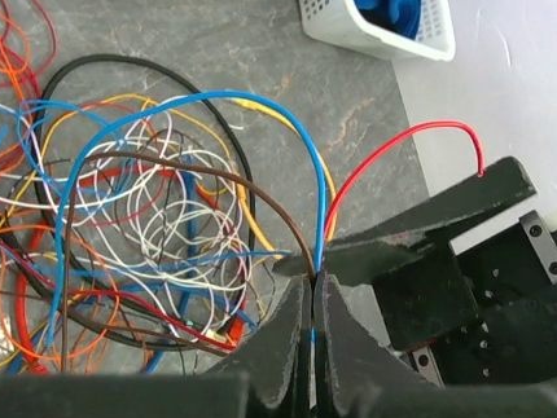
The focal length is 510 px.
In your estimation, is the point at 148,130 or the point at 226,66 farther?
the point at 226,66

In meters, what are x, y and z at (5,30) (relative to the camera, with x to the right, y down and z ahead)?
(-0.211, -0.139, 0.412)

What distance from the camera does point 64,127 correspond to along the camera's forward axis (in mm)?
428

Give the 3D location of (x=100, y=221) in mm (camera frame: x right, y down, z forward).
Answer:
(-146, 11, 432)

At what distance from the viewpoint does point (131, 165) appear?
1.502 feet

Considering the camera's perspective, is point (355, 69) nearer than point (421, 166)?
Yes

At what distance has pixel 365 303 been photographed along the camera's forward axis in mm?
665

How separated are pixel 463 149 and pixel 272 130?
0.363 meters

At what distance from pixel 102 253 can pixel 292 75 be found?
33.4cm

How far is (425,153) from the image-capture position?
837 mm

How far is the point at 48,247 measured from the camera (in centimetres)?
39.9

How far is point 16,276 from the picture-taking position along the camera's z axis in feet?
1.255

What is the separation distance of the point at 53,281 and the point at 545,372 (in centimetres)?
34.2

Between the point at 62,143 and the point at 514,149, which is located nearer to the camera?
the point at 62,143

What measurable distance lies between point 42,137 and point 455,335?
1.129 ft

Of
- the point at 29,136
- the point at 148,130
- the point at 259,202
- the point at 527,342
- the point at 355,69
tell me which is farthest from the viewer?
the point at 355,69

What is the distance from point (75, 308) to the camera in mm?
403

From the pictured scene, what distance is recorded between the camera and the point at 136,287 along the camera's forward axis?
1.438 feet

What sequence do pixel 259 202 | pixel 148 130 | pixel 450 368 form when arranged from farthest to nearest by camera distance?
pixel 259 202
pixel 148 130
pixel 450 368

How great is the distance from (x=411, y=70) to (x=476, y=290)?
669 mm

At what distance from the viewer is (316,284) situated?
0.129 meters

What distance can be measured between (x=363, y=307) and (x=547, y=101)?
0.402 metres

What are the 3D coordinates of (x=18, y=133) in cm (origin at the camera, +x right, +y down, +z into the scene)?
(-19.6, -5.7, 39.9)
